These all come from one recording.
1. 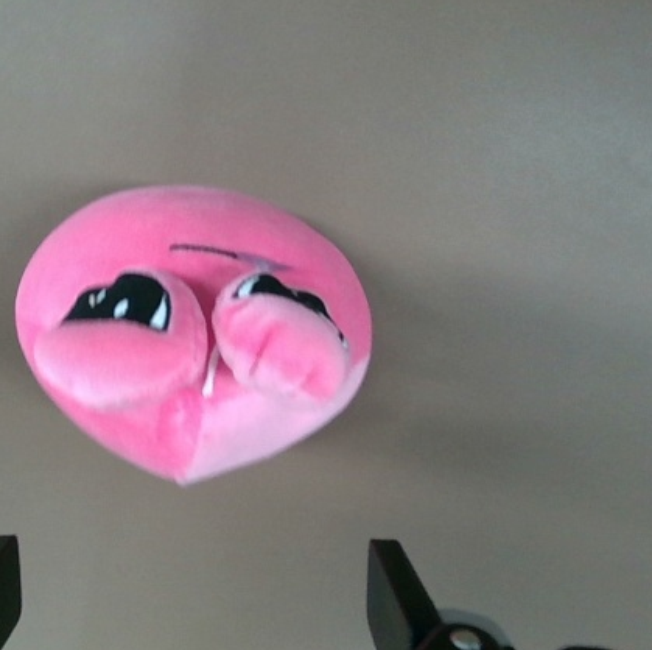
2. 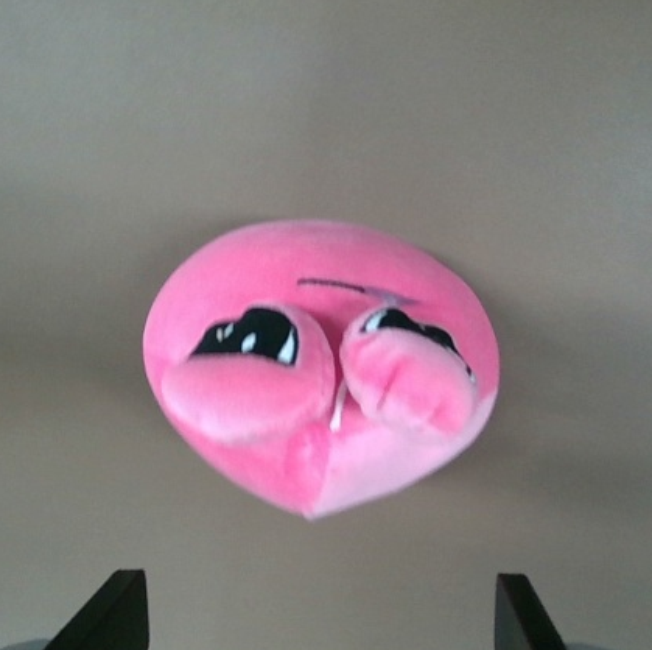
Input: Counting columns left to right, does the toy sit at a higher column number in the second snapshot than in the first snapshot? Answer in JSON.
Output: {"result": "yes"}
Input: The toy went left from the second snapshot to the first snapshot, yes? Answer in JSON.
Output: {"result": "yes"}
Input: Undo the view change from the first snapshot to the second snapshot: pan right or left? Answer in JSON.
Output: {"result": "right"}
